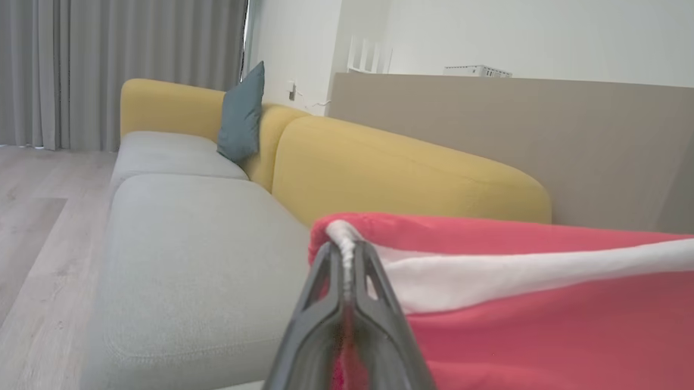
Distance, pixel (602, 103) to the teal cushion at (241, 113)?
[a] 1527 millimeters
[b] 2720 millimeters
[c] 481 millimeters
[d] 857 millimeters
[a]
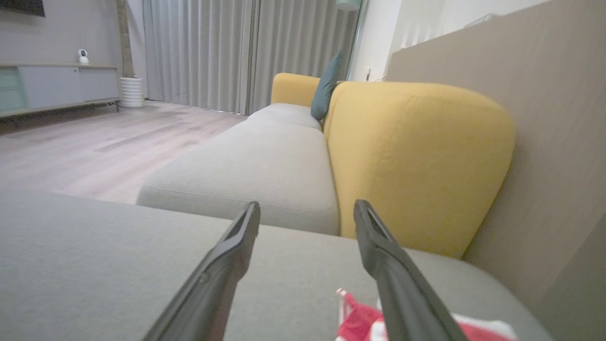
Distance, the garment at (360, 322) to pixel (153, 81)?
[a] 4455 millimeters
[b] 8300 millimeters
[a]
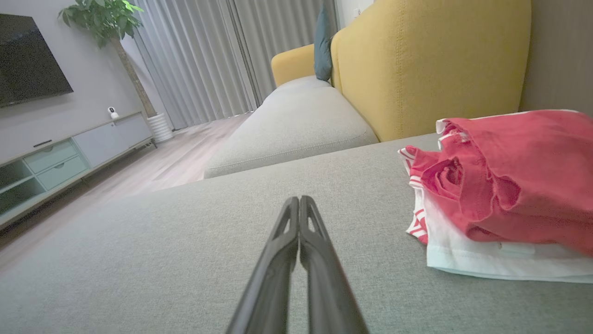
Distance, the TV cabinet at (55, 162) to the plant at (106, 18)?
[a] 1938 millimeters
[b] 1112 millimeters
[a]
